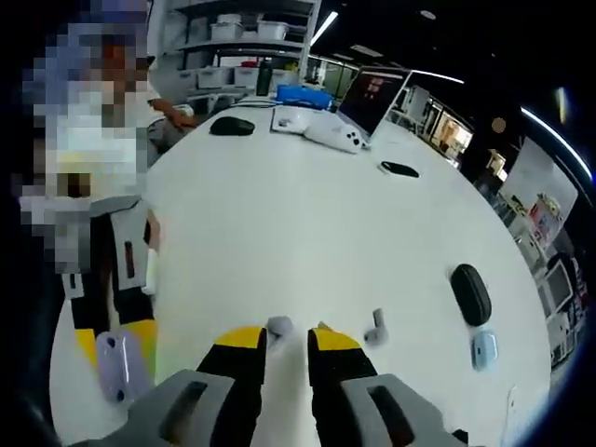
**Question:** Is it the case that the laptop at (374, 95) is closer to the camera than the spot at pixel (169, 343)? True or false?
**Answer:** false

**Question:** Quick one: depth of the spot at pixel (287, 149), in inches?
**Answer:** I'd say 13.7 in.

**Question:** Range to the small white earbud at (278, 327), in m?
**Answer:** That's 0.131 m.

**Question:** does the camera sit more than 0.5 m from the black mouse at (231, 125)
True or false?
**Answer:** false

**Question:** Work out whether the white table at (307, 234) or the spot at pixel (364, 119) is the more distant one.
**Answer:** I'd go with the spot at pixel (364, 119).

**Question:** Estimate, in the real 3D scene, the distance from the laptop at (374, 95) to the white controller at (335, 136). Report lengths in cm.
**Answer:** Looks like 23.0 cm.

